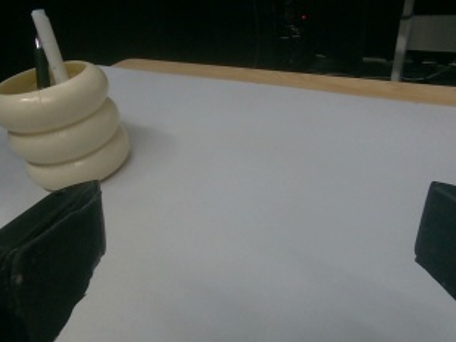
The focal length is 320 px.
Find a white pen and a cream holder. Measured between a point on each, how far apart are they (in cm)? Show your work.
White pen: pixel (42, 19), depth ≈ 29.1 cm
Cream holder: pixel (67, 134), depth ≈ 27.4 cm
Offset across the image ≈ 11.3 cm
Depth offset = 29.1 − 27.4 = 1.7 cm
Total distance = √(offset across the image² + depth offset²) = √(11.3² + 1.7²) = 11.4 cm
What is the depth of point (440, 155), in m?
0.28
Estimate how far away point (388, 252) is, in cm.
20.8
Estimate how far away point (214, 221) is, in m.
0.25
